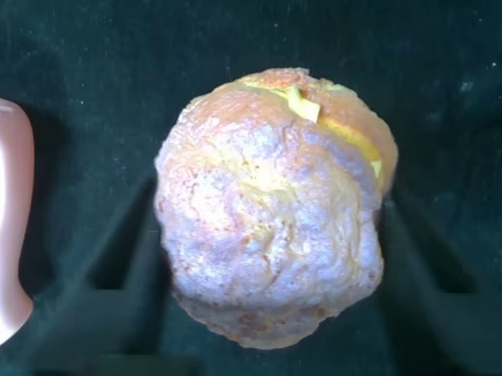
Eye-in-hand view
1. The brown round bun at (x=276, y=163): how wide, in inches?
2.3 in
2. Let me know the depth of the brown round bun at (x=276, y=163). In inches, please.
3.5 in
